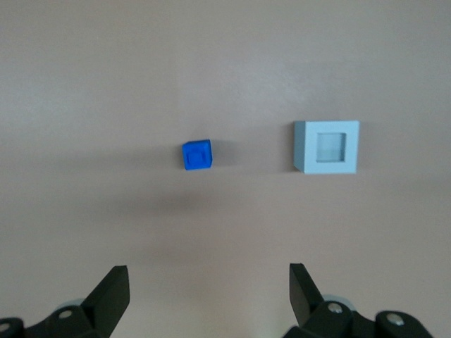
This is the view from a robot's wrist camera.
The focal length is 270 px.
How far must the arm move sideways so the gripper is aligned with the blue block at (198, 156)? (Unit: inches) -> left 2
Along the line the hand is pointing, how far ahead of the fingertips does the blue block at (198, 156) lie? (Unit: inches) Just the number. -> 13
